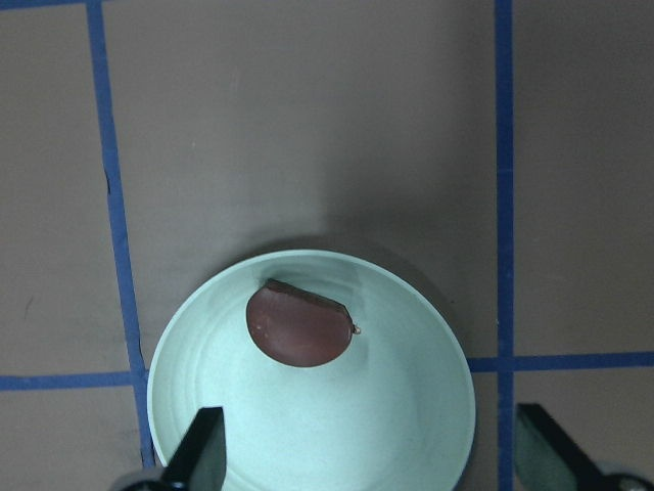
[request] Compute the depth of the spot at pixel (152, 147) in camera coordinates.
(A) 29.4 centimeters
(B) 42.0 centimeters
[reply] A
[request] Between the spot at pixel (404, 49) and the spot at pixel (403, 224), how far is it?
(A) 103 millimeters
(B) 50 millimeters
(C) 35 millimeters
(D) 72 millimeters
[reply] A
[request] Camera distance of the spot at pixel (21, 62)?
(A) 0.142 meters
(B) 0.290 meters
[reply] B
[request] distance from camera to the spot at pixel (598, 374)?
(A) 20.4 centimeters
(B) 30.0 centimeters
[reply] B
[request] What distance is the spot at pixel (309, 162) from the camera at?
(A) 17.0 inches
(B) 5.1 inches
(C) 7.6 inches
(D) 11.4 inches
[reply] D
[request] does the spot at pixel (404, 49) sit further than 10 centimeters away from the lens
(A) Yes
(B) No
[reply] A
